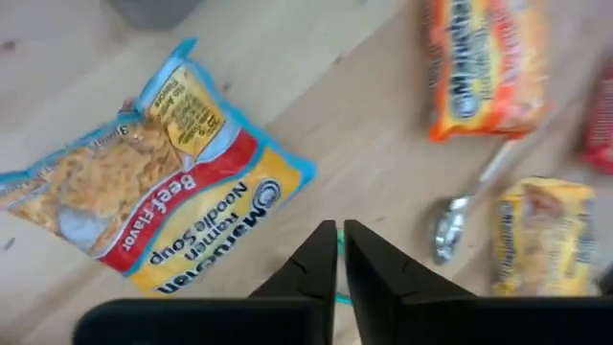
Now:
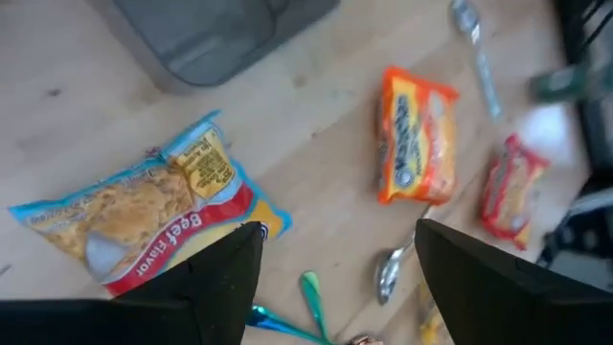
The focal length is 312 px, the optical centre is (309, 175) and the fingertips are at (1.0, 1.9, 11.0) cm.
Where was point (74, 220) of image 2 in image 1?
[37, 193]
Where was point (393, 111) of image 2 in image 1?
[445, 13]
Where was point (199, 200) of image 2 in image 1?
[187, 158]
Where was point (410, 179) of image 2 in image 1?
[474, 107]
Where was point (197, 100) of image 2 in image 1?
[176, 33]
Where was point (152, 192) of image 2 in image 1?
[127, 153]
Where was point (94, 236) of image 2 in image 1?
[64, 209]
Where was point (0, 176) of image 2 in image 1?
out of view
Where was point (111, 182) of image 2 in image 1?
[78, 145]
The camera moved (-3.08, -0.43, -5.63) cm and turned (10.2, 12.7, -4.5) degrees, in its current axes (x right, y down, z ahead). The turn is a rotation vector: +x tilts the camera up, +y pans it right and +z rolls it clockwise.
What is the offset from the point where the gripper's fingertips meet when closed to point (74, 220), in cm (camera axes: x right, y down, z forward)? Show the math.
In image 1: (37, 193)
Lens distortion: small
Corrected for the turn = (37, 193) rotated by (-10.2, -12.7, 4.5) degrees = (-130, 232)
Disparity in x = -130 - 74 = -204 px
Pixels from centre = -130 - 309 = -439 px
Depth = (focal length · move right - pixels from centre · move ahead) / disparity = (312 · (-3.08) - (-439) · (-5.63)) / (-204) = (-960.96 - 2471.57) / (-204) = -3432.53 / (-204) = 16.8 cm
Right of the camera ≈ -12.8 cm
Down from the camera ≈ 2.5 cm
From the fingertips = (right, down, depth) - fingertips = (-12.8, 2.5, 16.8) - (1.0, 1.9, 11.0) = (-13.8, 0.6, 5.8) cm
Between the fingers? no
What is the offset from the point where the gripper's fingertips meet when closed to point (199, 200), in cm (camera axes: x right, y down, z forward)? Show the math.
In image 1: (187, 158)
Lens distortion: small
Corrected for the turn = (187, 158) rotated by (-10.2, -12.7, 4.5) degrees = (97, 202)
Disparity in x = 97 - 199 = -102 px
Pixels from centre = 97 - 309 = -212 px
Depth = (focal length · move right - pixels from centre · move ahead) / disparity = (312 · (-3.08) - (-212) · (-5.63)) / (-102) = (-960.96 - 1193.56) / (-102) = -2154.52 / (-102) = 21.1 cm
Right of the camera = (x - centre x) · depth / focal length = (199 - 309) · 21.1 / 312 = -7.4 cm
Down from the camera = (y - centre y) · depth / focal length = (200 - 175) · 21.1 / 312 = 1.7 cm
From the fingertips = (right, down, depth) - fingertips = (-7.4, 1.7, 21.1) - (1.0, 1.9, 11.0) = (-8.4, -0.2, 10.1) cm
Between the fingers? no
